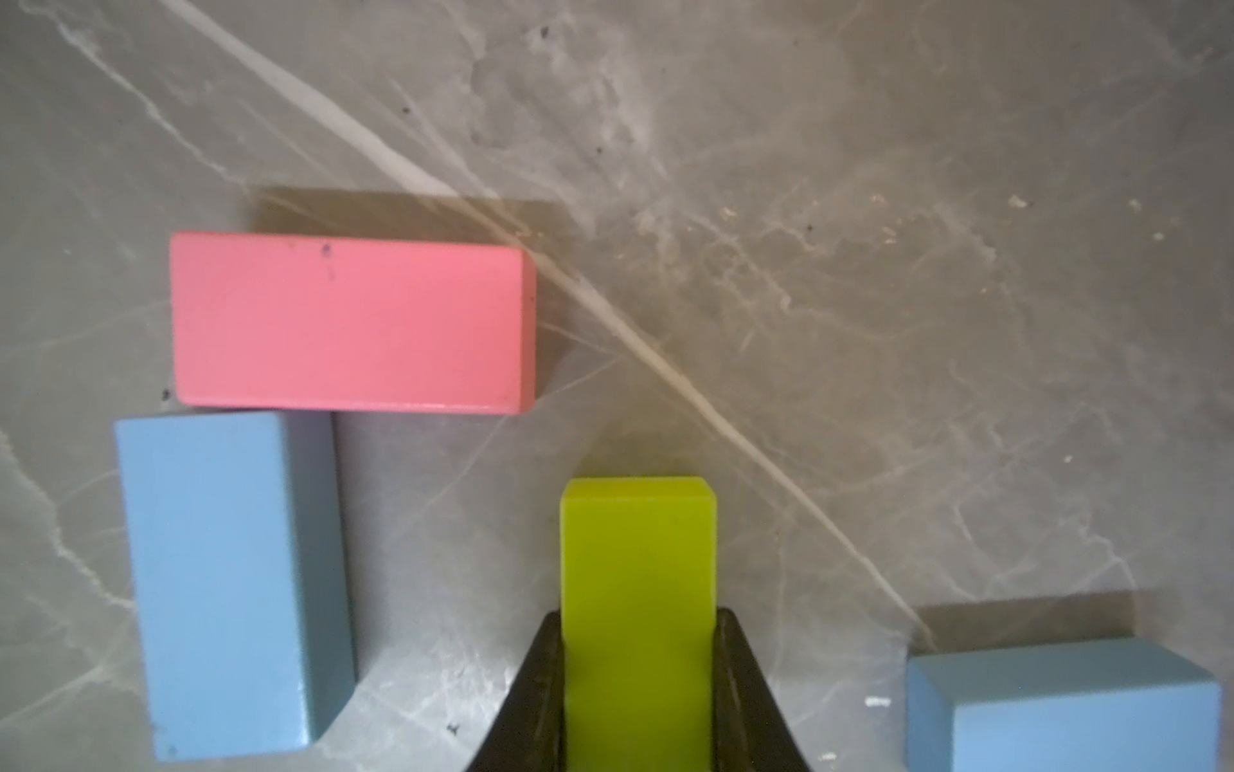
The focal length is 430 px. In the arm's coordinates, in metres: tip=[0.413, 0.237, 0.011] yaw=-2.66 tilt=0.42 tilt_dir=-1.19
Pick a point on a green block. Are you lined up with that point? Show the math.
Green block: at (636, 523)
Going straight down, the gripper lands at: (632, 636)
Error right in the picture: about 0.001 m
Error up in the picture: about 0.029 m
Picture right, in the arm's axes = (cos(yaw), sin(yaw)) = (cos(-2.66), sin(-2.66)) = (-0.886, -0.463)
Picture up, in the arm's axes = (-sin(yaw), cos(yaw)) = (0.463, -0.886)
Move = error right * picture right + error up * picture up = 0.001 * (-0.886, -0.463) + 0.029 * (0.463, -0.886) = (0.013, -0.026) m
New position = tip + move = (0.413, 0.237) + (0.013, -0.026) = (0.426, 0.211) m
Length of the move = sqrt(0.013^2 + (-0.026)^2) = 0.029 m
Lined up (within 0.02 m)? 0.029 >= 0.02, so no
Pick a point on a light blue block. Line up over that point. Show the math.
Light blue block: at (229, 480)
Going straight down, the gripper lands at: (632, 636)
Error right in the picture: about -0.074 m
Error up in the picture: about 0.035 m
Picture right, in the arm's axes = (cos(yaw), sin(yaw)) = (cos(-2.66), sin(-2.66)) = (-0.886, -0.463)
Picture up, in the arm's axes = (-sin(yaw), cos(yaw)) = (0.463, -0.886)
Move = error right * picture right + error up * picture up = -0.074 * (-0.886, -0.463) + 0.035 * (0.463, -0.886) = (0.082, 0.003) m
New position = tip + move = (0.413, 0.237) + (0.082, 0.003) = (0.495, 0.240) m
Length of the move = sqrt(0.082^2 + 0.003^2) = 0.082 m
Lined up to begin with (within 0.02 m)? 0.082 >= 0.02, so no
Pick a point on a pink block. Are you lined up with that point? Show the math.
Pink block: at (310, 323)
Going straight down, the gripper lands at: (632, 636)
Error right in the picture: about -0.058 m
Error up in the picture: about 0.062 m
Picture right, in the arm's axes = (cos(yaw), sin(yaw)) = (cos(-2.66), sin(-2.66)) = (-0.886, -0.463)
Picture up, in the arm's axes = (-sin(yaw), cos(yaw)) = (0.463, -0.886)
Move = error right * picture right + error up * picture up = -0.058 * (-0.886, -0.463) + 0.062 * (0.463, -0.886) = (0.080, -0.028) m
New position = tip + move = (0.413, 0.237) + (0.080, -0.028) = (0.493, 0.209) m
Length of the move = sqrt(0.080^2 + (-0.028)^2) = 0.085 m
Lined up (within 0.02 m)? 0.085 >= 0.02, so no
